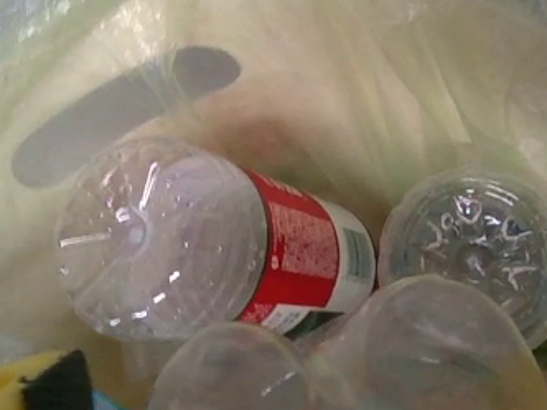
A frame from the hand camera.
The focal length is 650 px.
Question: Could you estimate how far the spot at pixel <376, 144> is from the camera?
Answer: 250 millimeters or so.

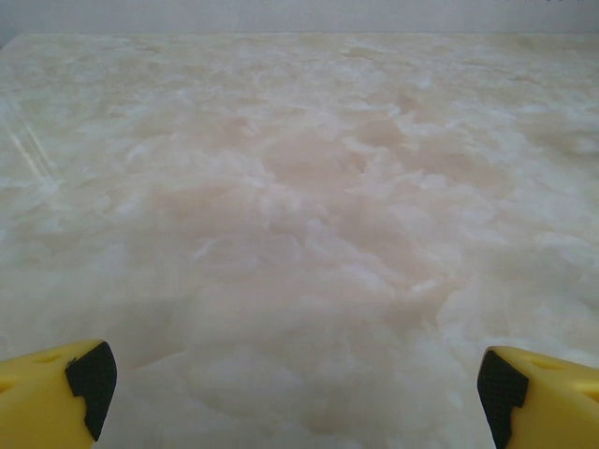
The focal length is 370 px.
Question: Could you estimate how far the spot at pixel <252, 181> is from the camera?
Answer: 238 millimeters or so.

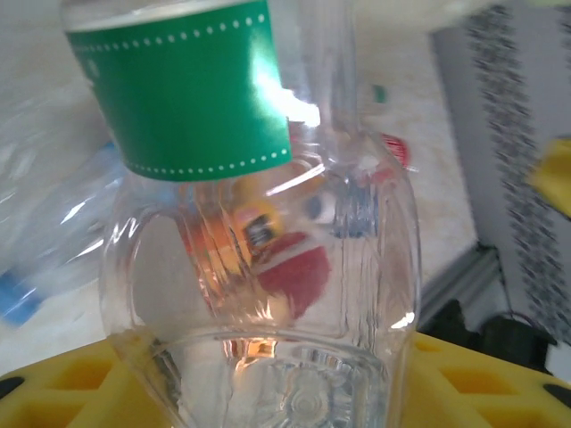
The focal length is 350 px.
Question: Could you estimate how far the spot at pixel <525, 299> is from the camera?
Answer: 711 millimeters or so.

